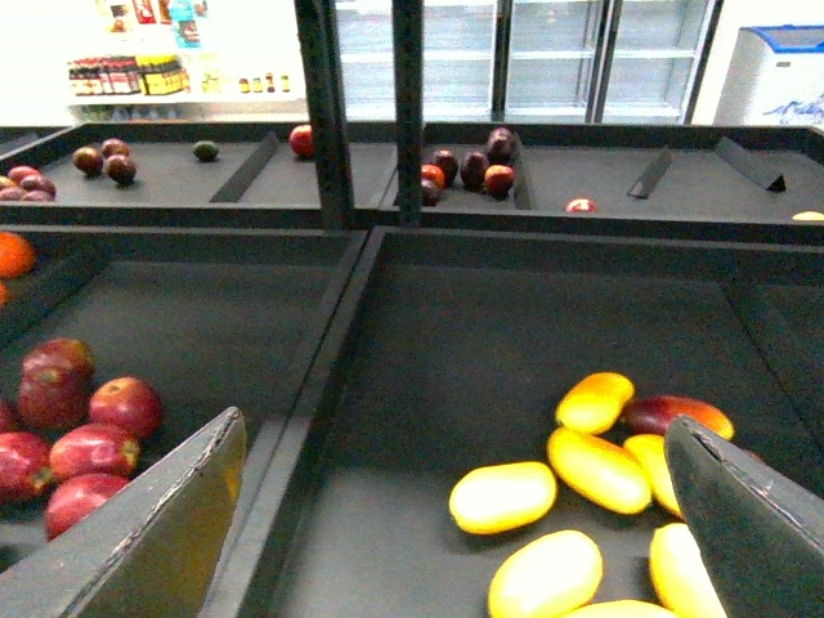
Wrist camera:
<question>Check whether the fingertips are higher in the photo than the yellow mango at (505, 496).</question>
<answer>yes</answer>
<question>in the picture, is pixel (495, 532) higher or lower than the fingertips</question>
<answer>lower</answer>
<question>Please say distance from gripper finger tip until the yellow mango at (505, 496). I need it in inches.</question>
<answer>16.9 in</answer>
